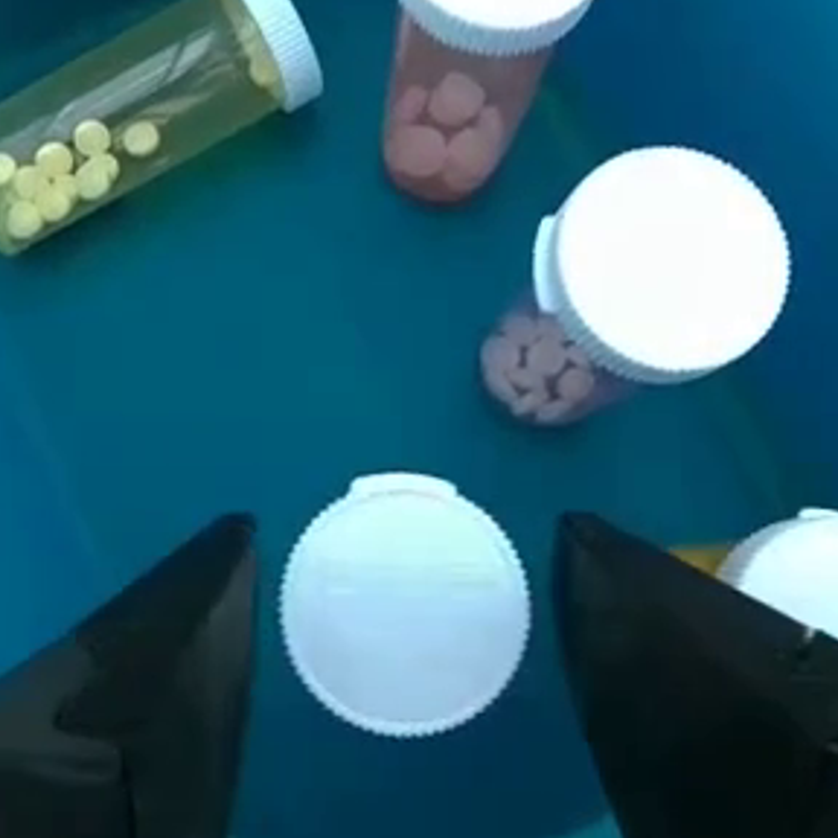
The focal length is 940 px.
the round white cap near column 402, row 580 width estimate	25 mm.
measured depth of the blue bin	165 mm.
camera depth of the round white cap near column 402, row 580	96 mm.
